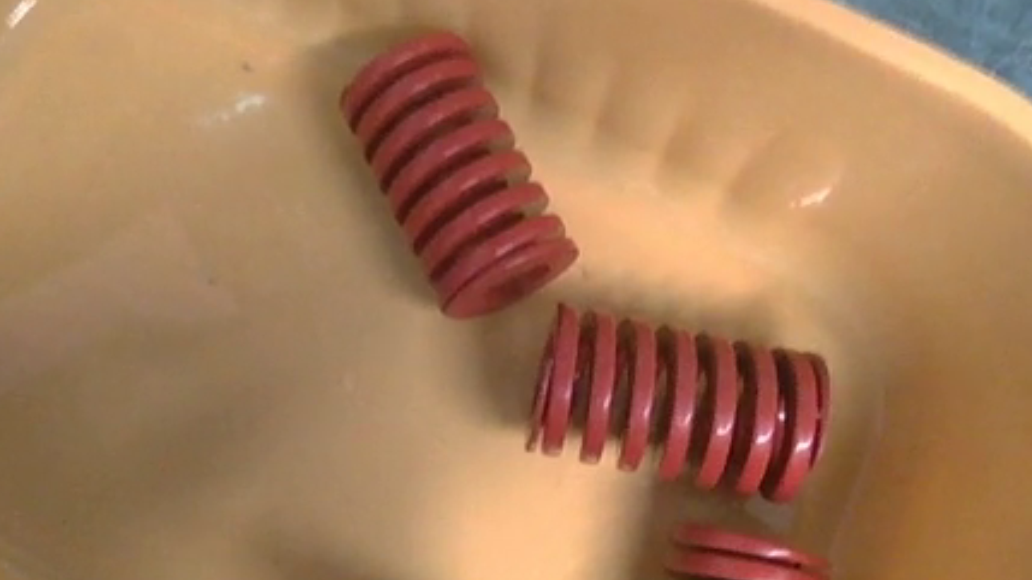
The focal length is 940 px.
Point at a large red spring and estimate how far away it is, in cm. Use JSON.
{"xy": [487, 239], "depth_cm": 18.0}
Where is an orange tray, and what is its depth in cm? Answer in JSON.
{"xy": [58, 323], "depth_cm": 20.3}
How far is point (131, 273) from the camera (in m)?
0.20
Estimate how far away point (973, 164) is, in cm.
15.0
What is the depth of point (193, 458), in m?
0.20
